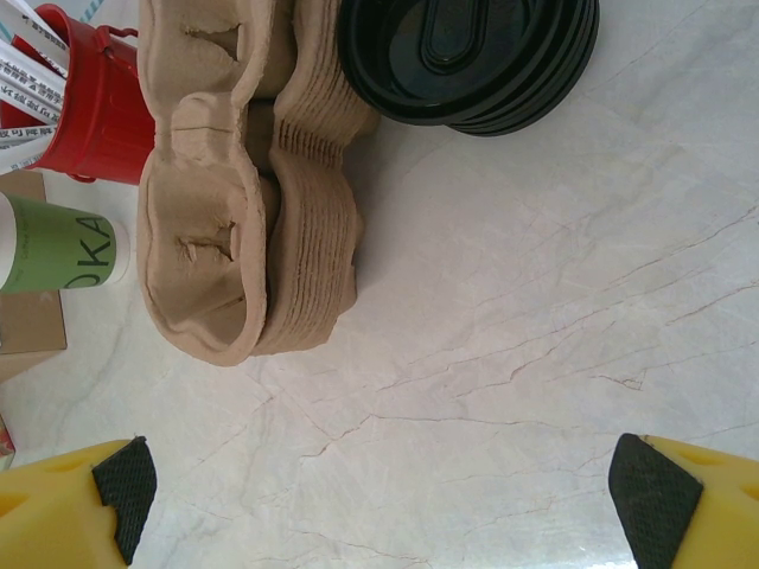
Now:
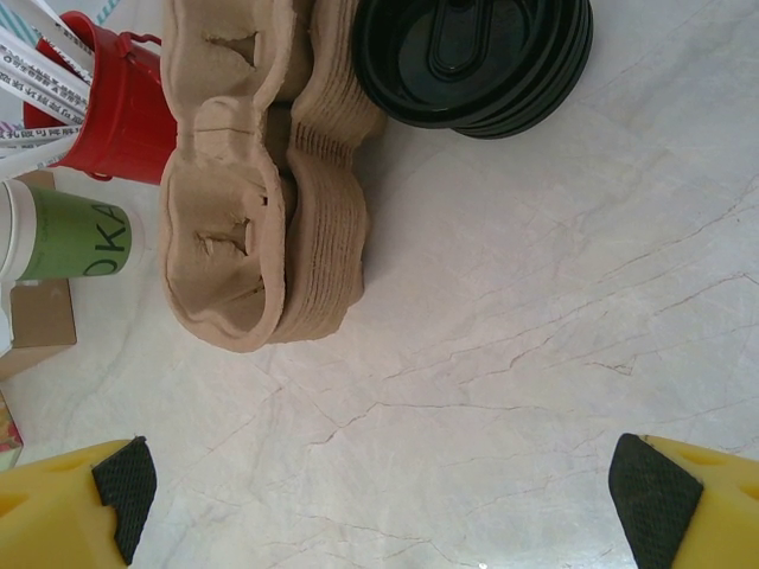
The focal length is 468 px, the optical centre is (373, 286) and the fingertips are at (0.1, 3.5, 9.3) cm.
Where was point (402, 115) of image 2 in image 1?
[392, 111]
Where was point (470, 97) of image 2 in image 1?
[465, 91]
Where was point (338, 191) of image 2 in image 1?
[325, 193]
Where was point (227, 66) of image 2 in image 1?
[208, 61]
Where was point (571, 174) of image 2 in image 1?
[575, 174]
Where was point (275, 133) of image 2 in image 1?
[258, 131]
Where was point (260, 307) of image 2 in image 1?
[243, 318]
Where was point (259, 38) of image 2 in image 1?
[242, 30]
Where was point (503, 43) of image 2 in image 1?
[501, 30]
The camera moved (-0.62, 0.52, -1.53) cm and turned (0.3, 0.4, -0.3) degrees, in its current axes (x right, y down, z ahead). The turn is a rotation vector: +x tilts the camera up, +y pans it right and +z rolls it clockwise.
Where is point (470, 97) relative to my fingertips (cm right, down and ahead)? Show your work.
Same point in image 1: (465, 91)
Lens distortion: small
Without the rotation = (465, 91) rotated by (-0.3, -0.4, 0.3) degrees = (462, 95)
Parallax in x = 462 − 470 = -8 px, too small to triangulate
Estimated depth ≈ 18.9 cm
Right of the camera = (x − centre x) × depth / focal length = (470 − 373) × 18.9 / 468 = 3.9 cm
Down from the camera = (y − centre y) × depth / focal length = (97 − 286) × 18.9 / 468 = -7.6 cm
From the fingertips = (right, down, depth) − fingertips = (3.9, -7.6, 18.9) − (0.1, 3.5, 9.3) = (3.8, -11.1, 9.6) cm
If I closed now, would that point be between the fingertips? no
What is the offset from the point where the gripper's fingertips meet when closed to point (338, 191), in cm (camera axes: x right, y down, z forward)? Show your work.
Same point in image 1: (325, 193)
Lens distortion: small
Without the rotation = (325, 193) rotated by (-0.3, -0.4, 0.3) degrees = (322, 195)
Parallax in x = 322 − 338 = -16 px
Pixels from centre = 322 − 373 = -51 px
Depth = (focal length × move right − pixels from centre × move ahead) / parallax = (468 × (-0.62) − (-51) × (-1.53)) / (-16) = (-290.16 − 78.03) / (-16) = -368.19 / (-16) = 23.0 cm
Right of the camera = (x − centre x) × depth / focal length = (338 − 373) × 23.0 / 468 = -1.7 cm
Down from the camera = (y − centre y) × depth / focal length = (191 − 286) × 23.0 / 468 = -4.7 cm
From the fingertips = (right, down, depth) − fingertips = (-1.7, -4.7, 23.0) − (0.1, 3.5, 9.3) = (-1.8, -8.2, 13.7) cm
If I closed now, would that point be between the fingertips? no
